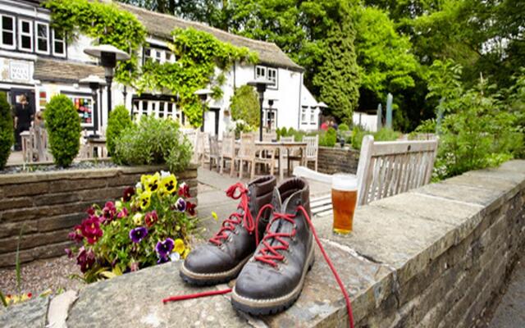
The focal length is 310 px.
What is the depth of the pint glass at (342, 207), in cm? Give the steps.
Opposite edges: (344, 173), (344, 234)
True span ≈ 25.3 cm
Span in the image = 234 − 173 = 61 px
Distance = focal length × true span / span in the image = 310 × 25.3 / 61 = 128.6 cm
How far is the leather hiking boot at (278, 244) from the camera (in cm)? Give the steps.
Opposite edges: (307, 182), (250, 314)
True span ≈ 40.8 cm
Span in the image = √((307 − 250)² + (314 − 182)²) = 144 px
Distance = focal length × true span / span in the image = 310 × 40.8 / 144 = 87.8 cm
